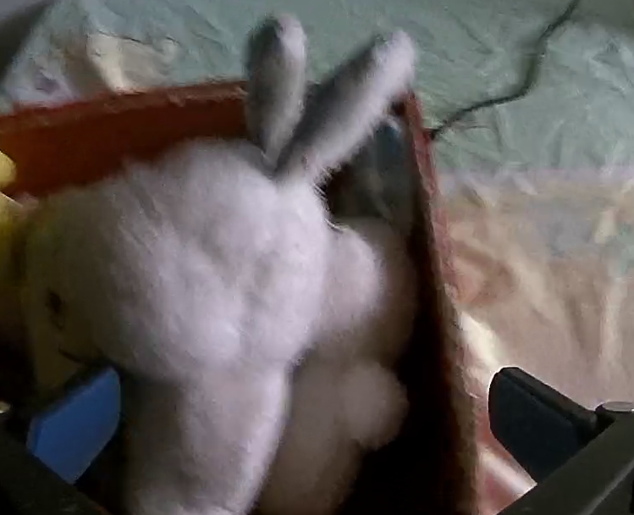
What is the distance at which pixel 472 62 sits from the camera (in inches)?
17.20

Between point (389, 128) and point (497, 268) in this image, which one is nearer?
point (389, 128)

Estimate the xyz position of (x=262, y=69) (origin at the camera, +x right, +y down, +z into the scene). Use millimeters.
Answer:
(-15, -52, 170)

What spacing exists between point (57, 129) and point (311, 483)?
0.176 m

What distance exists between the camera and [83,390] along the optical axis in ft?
0.354

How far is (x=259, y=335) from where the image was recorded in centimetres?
14.7

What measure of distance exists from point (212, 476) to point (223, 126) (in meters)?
0.149

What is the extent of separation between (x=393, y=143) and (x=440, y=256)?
0.052m

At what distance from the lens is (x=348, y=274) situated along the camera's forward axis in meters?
0.194

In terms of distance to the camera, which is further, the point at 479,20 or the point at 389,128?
the point at 479,20

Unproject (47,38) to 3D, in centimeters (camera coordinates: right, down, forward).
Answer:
(-24.3, -19.5, 51.0)

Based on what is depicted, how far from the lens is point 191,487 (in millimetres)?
152

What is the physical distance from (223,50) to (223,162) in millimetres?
348

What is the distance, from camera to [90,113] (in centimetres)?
24.7

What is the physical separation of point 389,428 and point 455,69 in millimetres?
318

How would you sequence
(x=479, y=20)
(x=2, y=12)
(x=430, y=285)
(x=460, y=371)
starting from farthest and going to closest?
(x=2, y=12) > (x=479, y=20) > (x=430, y=285) > (x=460, y=371)

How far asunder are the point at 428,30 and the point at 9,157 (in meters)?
0.332

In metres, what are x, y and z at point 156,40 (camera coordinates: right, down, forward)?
(-0.133, -0.178, 0.487)

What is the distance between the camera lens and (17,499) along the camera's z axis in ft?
0.211

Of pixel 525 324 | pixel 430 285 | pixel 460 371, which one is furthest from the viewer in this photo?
pixel 525 324

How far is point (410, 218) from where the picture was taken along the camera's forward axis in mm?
220

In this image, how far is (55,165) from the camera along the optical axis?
26.2 cm

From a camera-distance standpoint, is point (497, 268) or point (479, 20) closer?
point (497, 268)
